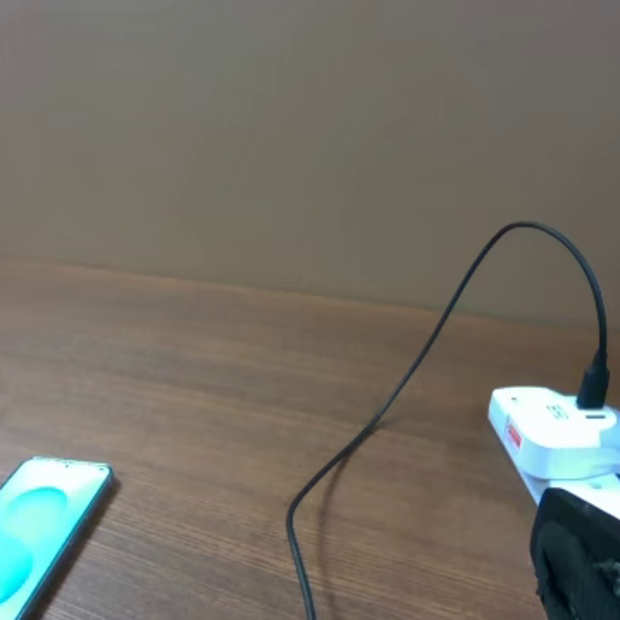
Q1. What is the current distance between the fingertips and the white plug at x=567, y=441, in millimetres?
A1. 286

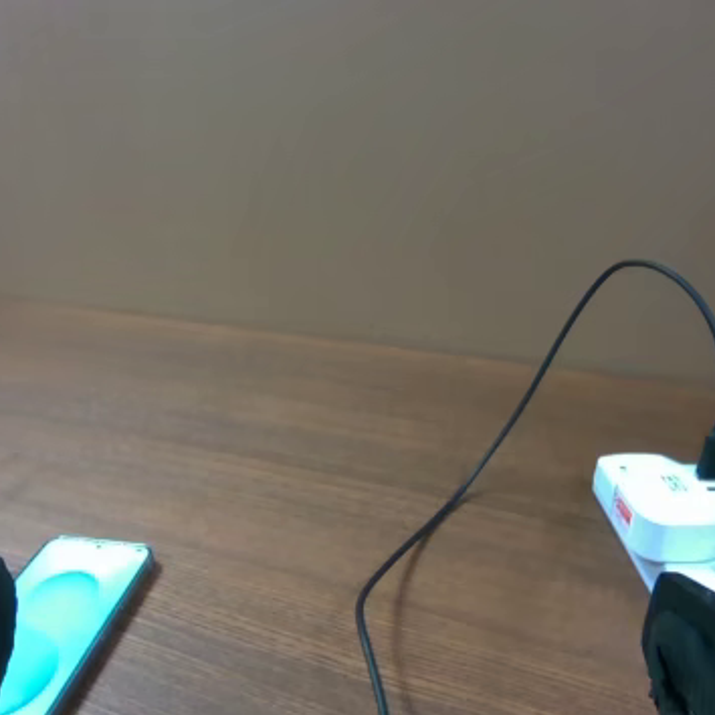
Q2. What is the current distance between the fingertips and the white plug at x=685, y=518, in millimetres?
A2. 286

